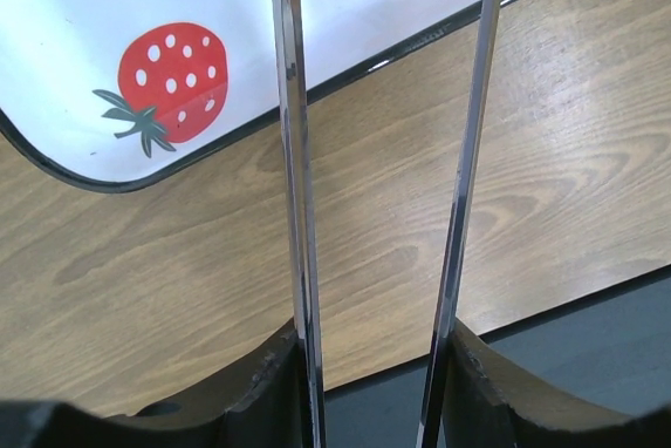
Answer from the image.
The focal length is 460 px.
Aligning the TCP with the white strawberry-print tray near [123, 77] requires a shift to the left.
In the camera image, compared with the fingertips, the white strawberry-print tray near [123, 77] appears higher.
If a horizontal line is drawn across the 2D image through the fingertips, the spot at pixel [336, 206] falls above it.
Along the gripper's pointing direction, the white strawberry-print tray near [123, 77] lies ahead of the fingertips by 0.11 m.
